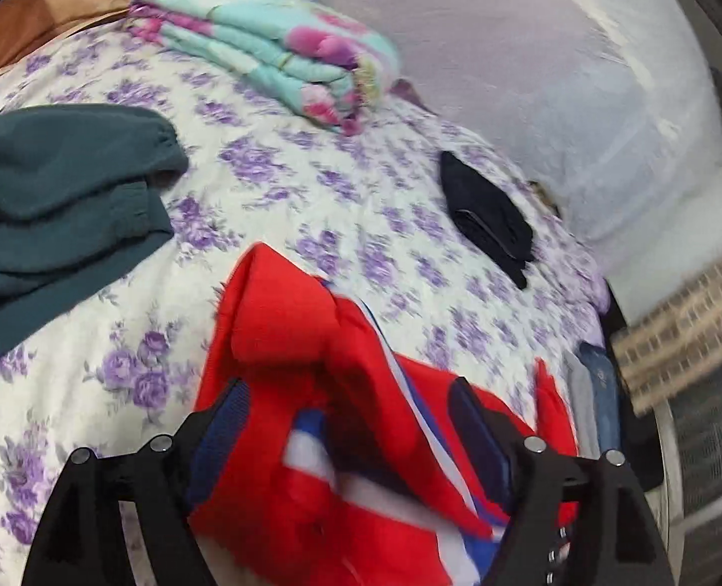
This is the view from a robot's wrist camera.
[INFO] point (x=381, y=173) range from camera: 39.4 centimeters
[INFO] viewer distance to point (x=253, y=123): 27.2 centimeters
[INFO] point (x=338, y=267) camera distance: 24.1 centimeters
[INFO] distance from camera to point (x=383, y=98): 37.0 centimeters
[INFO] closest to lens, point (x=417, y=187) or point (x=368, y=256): Point (x=368, y=256)
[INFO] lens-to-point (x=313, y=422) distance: 13.9 centimeters
